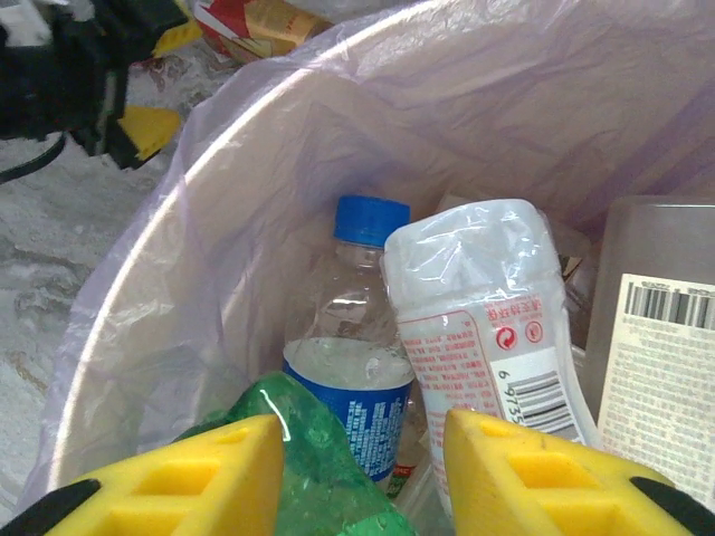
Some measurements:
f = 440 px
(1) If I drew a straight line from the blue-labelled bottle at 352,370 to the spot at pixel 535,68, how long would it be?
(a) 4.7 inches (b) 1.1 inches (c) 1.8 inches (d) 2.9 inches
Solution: (a) 4.7 inches
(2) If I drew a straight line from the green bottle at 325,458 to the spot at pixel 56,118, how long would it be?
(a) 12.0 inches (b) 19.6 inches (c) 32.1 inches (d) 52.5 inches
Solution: (a) 12.0 inches
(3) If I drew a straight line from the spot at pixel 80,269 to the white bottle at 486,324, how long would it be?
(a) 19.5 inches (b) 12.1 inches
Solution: (a) 19.5 inches
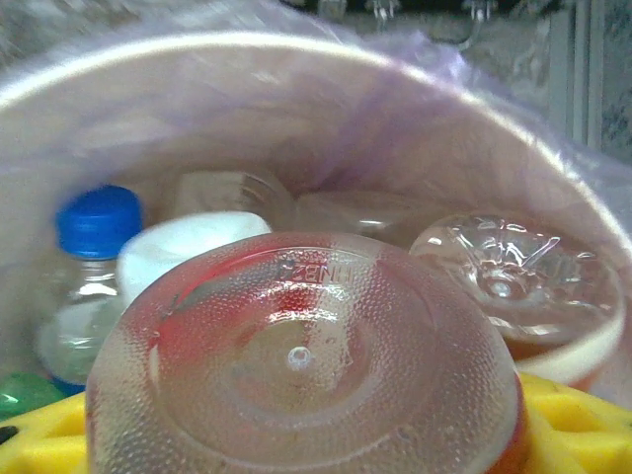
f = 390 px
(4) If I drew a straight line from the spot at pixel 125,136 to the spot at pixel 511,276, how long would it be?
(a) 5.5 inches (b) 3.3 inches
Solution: (a) 5.5 inches
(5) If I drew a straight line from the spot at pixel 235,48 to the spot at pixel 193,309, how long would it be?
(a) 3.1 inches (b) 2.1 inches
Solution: (a) 3.1 inches
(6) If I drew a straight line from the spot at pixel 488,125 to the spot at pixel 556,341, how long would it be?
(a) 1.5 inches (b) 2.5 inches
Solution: (b) 2.5 inches
